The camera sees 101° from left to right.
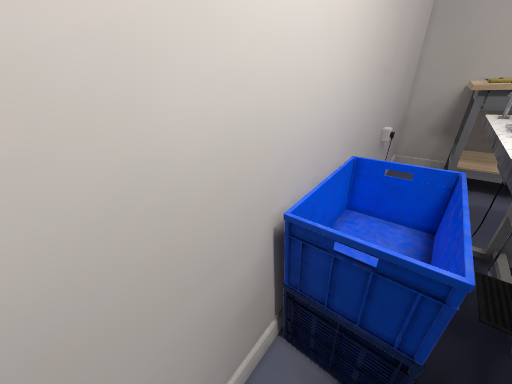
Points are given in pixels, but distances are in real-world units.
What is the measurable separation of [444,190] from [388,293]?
577mm

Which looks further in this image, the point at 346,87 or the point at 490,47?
the point at 490,47

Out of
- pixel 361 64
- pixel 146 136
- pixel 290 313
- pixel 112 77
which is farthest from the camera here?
pixel 361 64

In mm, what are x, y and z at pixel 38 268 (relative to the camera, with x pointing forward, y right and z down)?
(243, -250, 88)

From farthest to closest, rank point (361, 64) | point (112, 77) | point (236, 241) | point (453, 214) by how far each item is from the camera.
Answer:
point (361, 64), point (453, 214), point (236, 241), point (112, 77)

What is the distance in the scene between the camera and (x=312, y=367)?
0.786 m

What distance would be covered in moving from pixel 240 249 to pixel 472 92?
2637 millimetres

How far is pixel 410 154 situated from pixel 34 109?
116.41 inches

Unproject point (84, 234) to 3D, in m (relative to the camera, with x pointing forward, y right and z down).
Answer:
(0.269, -0.219, 0.054)

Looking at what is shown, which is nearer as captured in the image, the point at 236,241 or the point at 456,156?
the point at 236,241

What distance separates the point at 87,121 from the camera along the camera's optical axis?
24.3cm

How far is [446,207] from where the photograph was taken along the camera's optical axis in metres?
0.821

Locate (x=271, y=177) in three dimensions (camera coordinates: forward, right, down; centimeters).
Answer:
(57.1, 4.2, -3.9)

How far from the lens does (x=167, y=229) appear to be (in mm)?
362

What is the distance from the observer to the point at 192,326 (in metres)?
0.478

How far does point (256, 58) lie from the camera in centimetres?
41.8

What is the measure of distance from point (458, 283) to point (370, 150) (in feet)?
3.981

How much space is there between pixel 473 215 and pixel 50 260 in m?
2.239

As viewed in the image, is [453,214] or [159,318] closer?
[159,318]

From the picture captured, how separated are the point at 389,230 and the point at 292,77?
791 mm

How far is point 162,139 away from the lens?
0.315 metres

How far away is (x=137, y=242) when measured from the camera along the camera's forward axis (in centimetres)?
32.6

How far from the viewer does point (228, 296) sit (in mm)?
559
